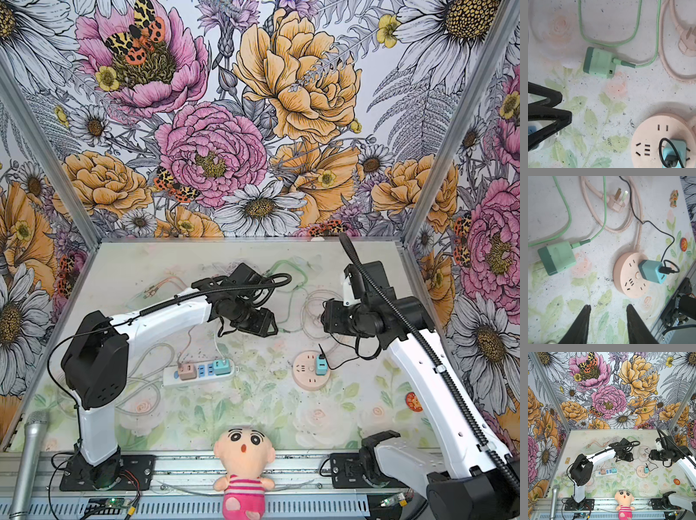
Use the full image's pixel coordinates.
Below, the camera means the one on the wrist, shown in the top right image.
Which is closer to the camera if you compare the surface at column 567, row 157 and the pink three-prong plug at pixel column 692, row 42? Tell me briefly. The pink three-prong plug at pixel column 692, row 42.
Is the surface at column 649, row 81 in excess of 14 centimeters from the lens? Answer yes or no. yes
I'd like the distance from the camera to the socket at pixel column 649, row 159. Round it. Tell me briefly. Somewhere near 27 centimeters.
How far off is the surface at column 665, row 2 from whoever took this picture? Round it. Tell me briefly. Roughly 29 centimeters.
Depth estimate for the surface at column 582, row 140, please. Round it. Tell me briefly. Around 36 centimeters.
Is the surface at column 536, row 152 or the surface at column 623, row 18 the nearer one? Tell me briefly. the surface at column 623, row 18
